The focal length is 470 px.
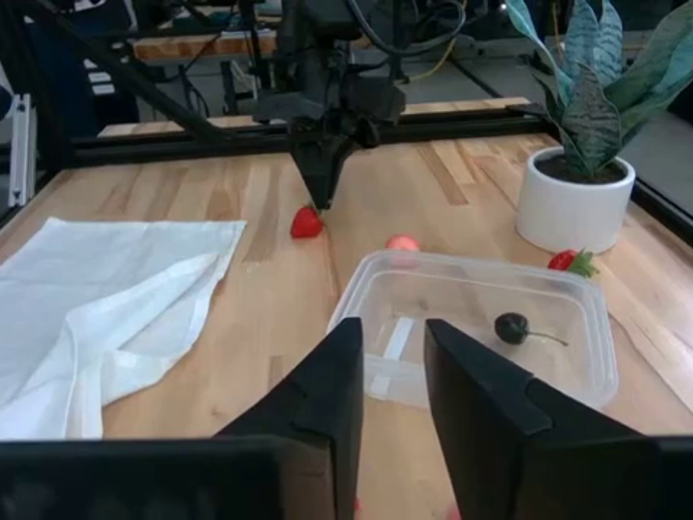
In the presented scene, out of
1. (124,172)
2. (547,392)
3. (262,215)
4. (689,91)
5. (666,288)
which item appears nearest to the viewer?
(547,392)

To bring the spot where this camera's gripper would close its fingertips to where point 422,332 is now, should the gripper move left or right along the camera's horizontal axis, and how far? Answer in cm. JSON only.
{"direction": "right", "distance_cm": 4.7}

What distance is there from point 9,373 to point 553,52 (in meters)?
0.504

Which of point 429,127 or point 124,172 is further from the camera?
point 429,127

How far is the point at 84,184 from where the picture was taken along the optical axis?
640mm

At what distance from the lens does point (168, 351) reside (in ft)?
1.189

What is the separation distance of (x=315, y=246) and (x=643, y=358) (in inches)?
11.91

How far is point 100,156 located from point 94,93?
3.702ft

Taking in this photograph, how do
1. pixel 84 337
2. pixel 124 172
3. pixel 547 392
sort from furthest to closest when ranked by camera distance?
pixel 124 172 → pixel 84 337 → pixel 547 392

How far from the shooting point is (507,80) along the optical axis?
4.231 metres

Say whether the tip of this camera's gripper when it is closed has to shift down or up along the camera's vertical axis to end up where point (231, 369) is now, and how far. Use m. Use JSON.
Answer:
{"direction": "down", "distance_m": 0.062}

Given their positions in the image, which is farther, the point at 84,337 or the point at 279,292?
the point at 279,292

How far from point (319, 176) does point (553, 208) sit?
0.224 meters

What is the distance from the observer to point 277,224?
1.721ft

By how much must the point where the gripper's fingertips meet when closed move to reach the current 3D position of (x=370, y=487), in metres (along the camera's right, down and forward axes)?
(0.000, 0.112, 0.161)

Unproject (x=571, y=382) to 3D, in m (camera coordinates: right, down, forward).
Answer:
(0.157, 0.085, 0.323)

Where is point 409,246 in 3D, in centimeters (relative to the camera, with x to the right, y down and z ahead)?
(5.8, -1.3, 42.9)

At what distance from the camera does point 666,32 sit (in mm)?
336

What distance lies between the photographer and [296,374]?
76 mm

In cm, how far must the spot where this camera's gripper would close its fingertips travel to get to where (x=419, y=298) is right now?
28.2

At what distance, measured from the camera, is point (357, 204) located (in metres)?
0.555

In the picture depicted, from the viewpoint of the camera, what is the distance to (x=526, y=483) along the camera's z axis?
2.36 inches

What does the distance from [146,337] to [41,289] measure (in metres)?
0.143

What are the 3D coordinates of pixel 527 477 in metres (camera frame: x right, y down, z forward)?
(0.023, 0.028, 0.060)

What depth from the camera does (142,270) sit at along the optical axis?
0.458 metres

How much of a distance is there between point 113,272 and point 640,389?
1.498 ft

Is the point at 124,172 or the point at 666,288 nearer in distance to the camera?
the point at 666,288
